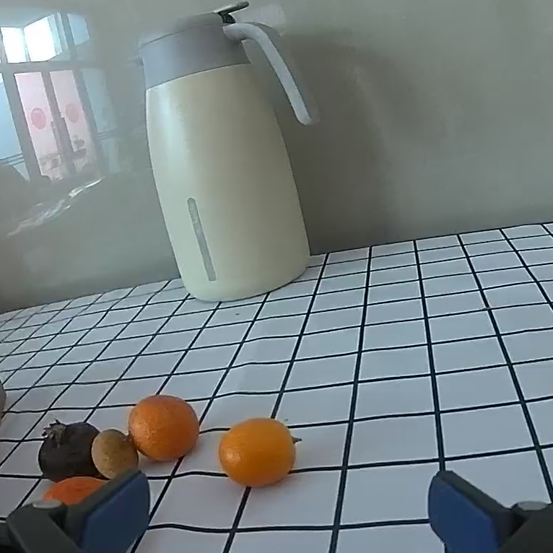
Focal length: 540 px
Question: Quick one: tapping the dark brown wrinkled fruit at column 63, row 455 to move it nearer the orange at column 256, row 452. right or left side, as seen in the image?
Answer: left

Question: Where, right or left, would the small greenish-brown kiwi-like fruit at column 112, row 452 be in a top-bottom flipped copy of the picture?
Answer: left

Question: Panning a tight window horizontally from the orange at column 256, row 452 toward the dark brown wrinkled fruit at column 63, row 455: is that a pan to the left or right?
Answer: left

